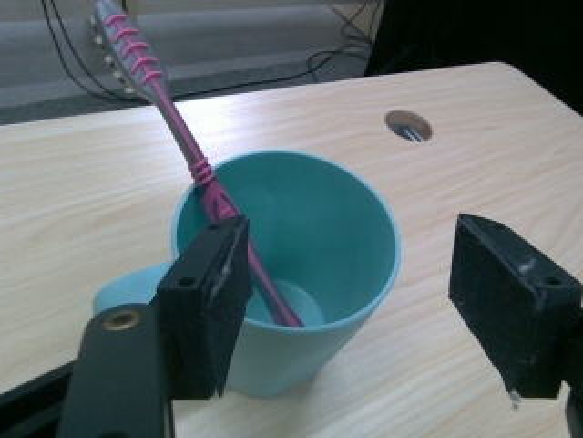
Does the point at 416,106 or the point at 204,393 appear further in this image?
the point at 416,106

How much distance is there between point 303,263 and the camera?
223 mm

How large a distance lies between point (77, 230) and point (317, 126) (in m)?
0.21

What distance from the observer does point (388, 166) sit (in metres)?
0.34

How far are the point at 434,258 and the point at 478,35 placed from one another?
1.11 metres

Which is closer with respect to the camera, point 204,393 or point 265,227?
point 204,393

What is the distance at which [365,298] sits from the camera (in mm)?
171

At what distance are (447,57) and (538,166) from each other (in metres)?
1.08

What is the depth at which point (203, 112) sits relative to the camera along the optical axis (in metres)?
0.35

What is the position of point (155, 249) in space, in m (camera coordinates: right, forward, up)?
(-0.085, 0.253, -0.019)

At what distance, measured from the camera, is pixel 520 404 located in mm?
222

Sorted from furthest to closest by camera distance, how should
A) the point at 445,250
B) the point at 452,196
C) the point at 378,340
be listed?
the point at 452,196
the point at 445,250
the point at 378,340

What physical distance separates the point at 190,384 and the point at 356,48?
2.08m

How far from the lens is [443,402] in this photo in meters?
0.22

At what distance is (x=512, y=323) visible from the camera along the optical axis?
7.4cm

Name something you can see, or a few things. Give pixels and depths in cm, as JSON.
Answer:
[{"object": "pink toothbrush", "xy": [192, 156], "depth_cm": 14.7}, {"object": "teal cup", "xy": [319, 238], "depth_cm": 20.4}]

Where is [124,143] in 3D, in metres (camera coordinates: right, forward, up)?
(-0.127, 0.309, 0.058)

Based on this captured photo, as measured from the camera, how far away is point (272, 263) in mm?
227
